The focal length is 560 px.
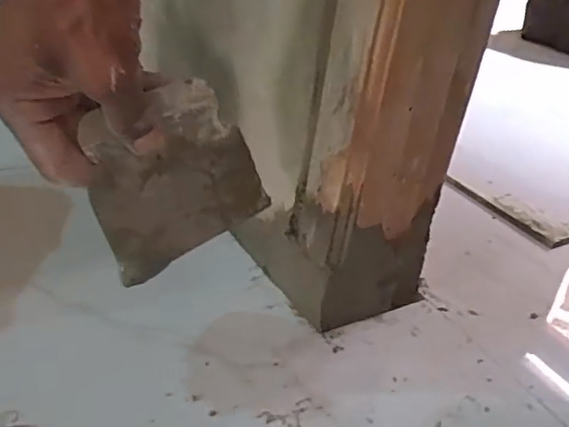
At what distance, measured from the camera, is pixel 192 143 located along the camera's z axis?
0.352 metres

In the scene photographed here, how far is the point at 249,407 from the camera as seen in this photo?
40.4 centimetres

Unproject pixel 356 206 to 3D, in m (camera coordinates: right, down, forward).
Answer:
(0.054, -0.005, 0.424)

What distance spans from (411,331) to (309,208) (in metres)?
0.147

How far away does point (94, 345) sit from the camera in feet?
1.428

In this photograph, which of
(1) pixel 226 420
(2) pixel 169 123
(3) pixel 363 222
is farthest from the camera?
(3) pixel 363 222

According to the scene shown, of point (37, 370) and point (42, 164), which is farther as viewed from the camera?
point (37, 370)

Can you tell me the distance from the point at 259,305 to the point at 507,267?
277mm

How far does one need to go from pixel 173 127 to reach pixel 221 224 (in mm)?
69

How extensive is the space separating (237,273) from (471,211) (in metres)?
0.331

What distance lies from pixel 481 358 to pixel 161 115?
330 mm

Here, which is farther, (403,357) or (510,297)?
(510,297)

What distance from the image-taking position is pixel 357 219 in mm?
431

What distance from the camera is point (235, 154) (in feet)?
1.223

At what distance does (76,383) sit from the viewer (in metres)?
0.402

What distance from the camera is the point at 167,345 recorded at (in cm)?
44.5

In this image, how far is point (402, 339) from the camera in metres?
0.484

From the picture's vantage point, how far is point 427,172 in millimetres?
440

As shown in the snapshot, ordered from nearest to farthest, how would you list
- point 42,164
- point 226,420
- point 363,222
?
point 42,164 < point 226,420 < point 363,222

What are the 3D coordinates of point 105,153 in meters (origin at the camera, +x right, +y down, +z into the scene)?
(-0.102, -0.034, 0.321)

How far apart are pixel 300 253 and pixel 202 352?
0.114 meters

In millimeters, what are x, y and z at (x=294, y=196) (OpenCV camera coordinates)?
(8, -14, 473)

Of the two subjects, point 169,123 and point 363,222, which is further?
point 363,222
